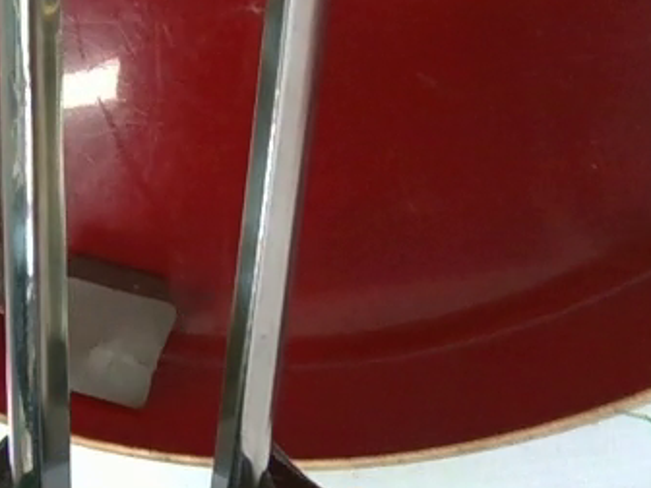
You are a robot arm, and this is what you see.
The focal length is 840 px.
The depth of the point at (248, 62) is 16.4cm.
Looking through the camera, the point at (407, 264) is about 18.4cm away.
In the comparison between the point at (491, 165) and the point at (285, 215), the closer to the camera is the point at (285, 215).
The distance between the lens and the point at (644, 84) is 17.3cm.
